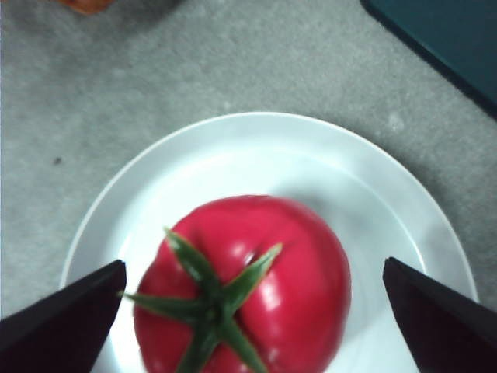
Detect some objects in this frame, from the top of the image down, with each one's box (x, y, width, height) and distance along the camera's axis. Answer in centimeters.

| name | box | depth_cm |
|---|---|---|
| dark green board | [362, 0, 135, 117] | 17.7 |
| white plate | [61, 113, 416, 260] | 16.6 |
| red tomato | [134, 196, 216, 177] | 10.4 |

